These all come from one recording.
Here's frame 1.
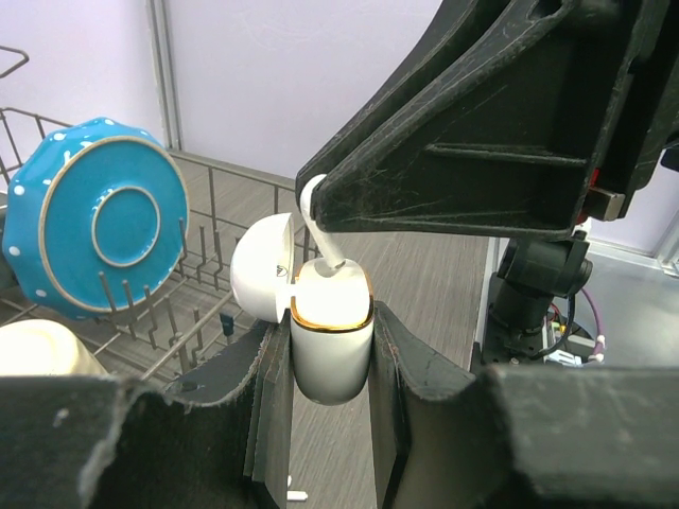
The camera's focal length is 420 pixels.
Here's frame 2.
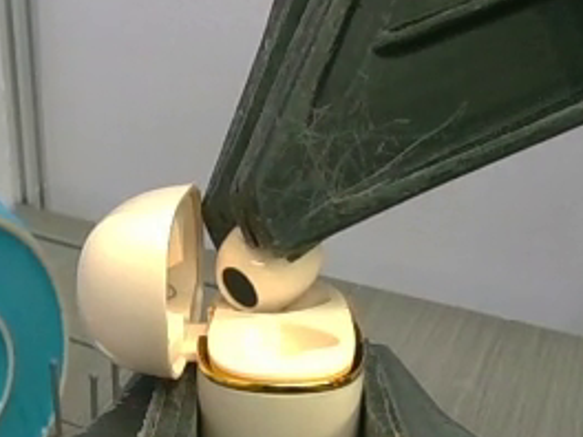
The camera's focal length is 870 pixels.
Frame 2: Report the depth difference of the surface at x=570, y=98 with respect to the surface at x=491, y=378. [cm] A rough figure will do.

About -56 cm

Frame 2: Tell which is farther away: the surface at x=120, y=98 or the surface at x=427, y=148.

The surface at x=120, y=98

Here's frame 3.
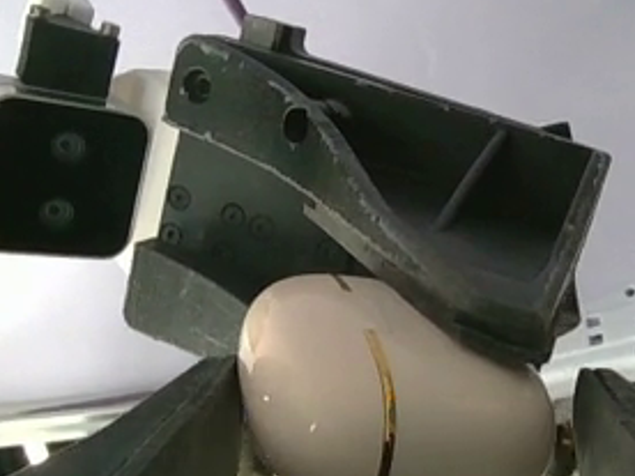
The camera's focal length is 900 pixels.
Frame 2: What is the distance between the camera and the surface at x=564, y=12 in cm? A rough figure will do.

About 14 cm

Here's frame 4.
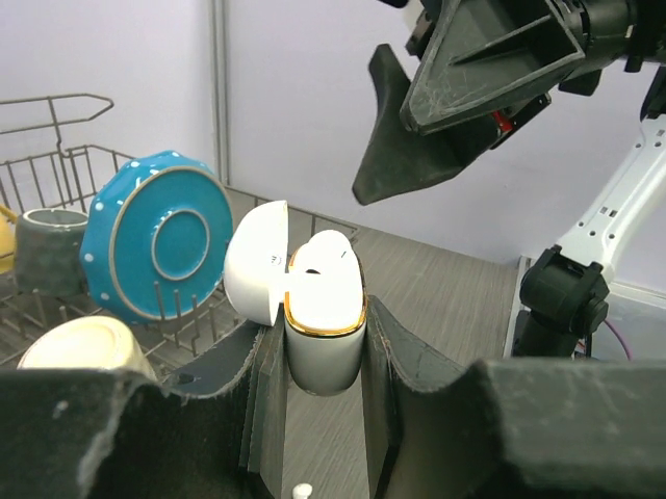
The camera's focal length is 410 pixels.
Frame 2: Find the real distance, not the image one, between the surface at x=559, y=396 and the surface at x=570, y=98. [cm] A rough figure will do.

About 59 cm

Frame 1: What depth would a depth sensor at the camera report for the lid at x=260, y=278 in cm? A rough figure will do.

About 10 cm

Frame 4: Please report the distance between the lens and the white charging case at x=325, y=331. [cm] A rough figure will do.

About 10 cm

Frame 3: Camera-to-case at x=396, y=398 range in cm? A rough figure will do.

About 12 cm

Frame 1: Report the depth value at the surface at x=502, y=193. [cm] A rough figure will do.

About 13 cm

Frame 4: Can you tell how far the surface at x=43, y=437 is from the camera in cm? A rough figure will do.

About 3 cm

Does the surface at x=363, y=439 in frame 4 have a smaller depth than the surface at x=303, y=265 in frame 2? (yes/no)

No

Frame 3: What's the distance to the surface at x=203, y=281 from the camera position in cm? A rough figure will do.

About 21 cm

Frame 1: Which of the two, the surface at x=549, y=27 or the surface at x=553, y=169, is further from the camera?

The surface at x=553, y=169

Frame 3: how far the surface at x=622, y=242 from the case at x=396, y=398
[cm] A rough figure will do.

About 74 cm

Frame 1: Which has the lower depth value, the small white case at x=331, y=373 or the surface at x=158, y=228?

The small white case at x=331, y=373

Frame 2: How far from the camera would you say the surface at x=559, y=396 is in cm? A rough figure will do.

About 69 cm

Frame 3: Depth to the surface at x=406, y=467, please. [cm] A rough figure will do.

About 12 cm

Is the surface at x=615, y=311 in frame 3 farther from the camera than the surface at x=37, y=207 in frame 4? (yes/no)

No

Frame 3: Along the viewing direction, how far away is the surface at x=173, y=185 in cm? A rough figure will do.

About 23 cm

